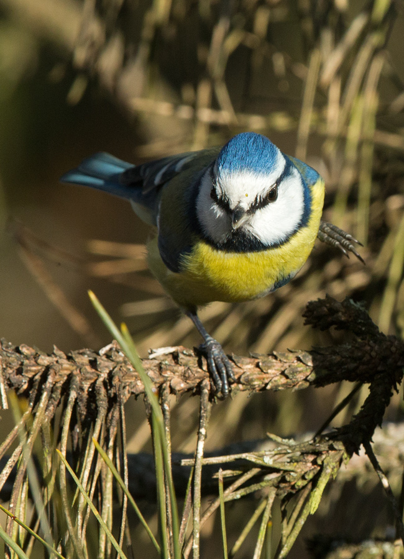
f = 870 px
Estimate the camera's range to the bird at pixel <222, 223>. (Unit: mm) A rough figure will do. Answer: 258 mm
